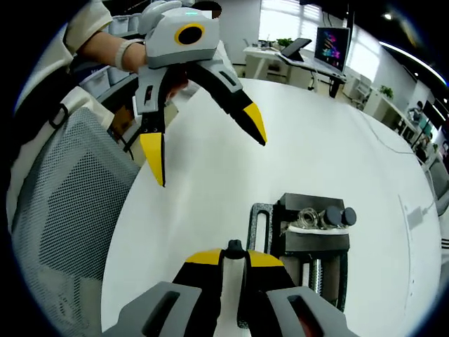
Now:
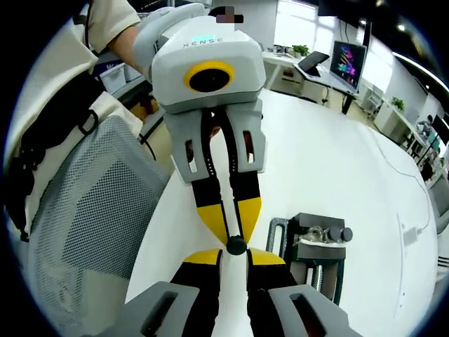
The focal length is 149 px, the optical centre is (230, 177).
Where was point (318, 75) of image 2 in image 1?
[301, 60]
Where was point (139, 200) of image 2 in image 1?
[111, 196]
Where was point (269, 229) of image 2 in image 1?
[250, 220]
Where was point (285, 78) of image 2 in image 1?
[270, 72]
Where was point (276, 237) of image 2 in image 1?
[258, 228]
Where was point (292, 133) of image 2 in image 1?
[275, 114]
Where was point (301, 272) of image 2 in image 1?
[294, 268]
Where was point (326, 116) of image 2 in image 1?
[312, 99]
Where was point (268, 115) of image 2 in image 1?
hidden
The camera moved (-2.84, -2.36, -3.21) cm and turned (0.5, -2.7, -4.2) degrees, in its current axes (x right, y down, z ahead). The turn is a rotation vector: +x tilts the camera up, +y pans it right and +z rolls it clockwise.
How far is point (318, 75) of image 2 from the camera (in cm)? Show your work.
In image 1: (301, 60)
Lens distortion: too large to triangulate
Depth ≈ 45.3 cm
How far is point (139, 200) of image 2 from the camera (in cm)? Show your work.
In image 1: (111, 196)
Lens distortion: too large to triangulate
Depth ≈ 22.1 cm
